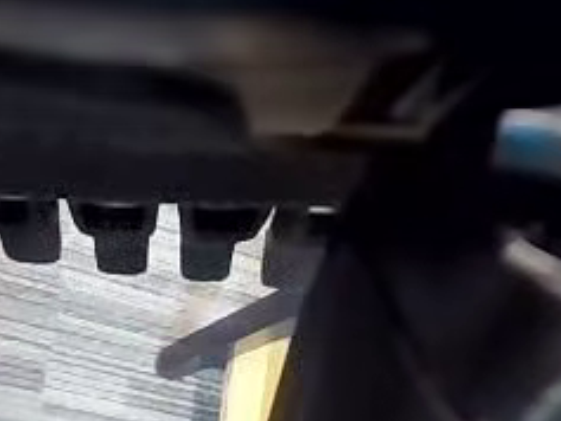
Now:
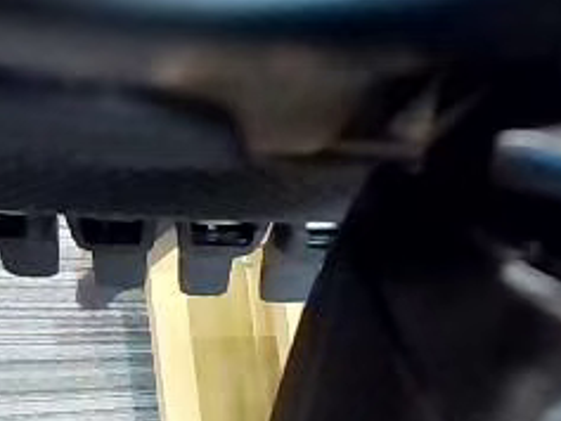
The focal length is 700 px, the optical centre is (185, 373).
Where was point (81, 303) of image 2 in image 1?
[158, 370]
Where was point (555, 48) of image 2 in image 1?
on the gripper
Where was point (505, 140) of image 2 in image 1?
moved
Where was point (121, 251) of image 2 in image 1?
on the gripper
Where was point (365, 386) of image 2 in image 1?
on the gripper
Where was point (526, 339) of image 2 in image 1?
on the gripper
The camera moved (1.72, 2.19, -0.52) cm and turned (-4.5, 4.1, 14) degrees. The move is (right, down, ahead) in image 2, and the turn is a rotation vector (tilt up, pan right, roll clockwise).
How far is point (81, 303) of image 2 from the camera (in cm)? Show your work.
Same point in image 1: (158, 370)
Lens distortion: small
Without the rotation = (158, 370) rotated by (4.5, -4.1, -14) degrees = (101, 328)
Parallax in y = 328 - 303 = 25 px
Pixels from centre = 328 - 373 = -45 px
Depth = (focal length × move down - pixels from centre × move ahead) / parallax = (700 × 2.19 - (-45) × (-0.52)) / 25 = (1533 - 23.4) / 25 = 1509.6 / 25 = 60.4 cm
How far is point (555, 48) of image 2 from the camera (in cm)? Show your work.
Same point in image 1: it moves with the camera, so can't triangulate
Estimated depth ≈ 4.4 cm
